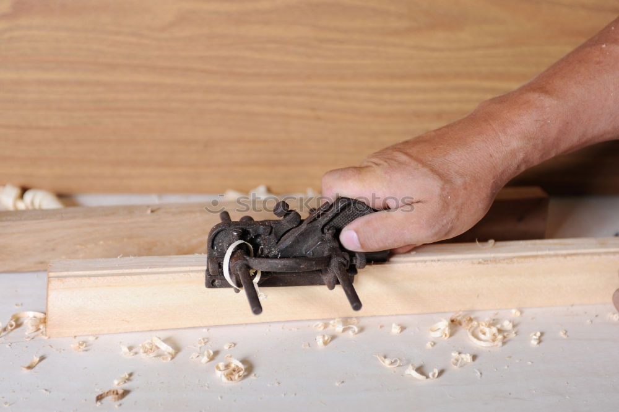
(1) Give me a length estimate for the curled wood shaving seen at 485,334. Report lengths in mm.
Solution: 28
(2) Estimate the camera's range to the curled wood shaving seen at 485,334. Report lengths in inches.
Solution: 24.8
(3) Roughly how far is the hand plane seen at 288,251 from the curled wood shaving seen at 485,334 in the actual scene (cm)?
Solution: 16.0
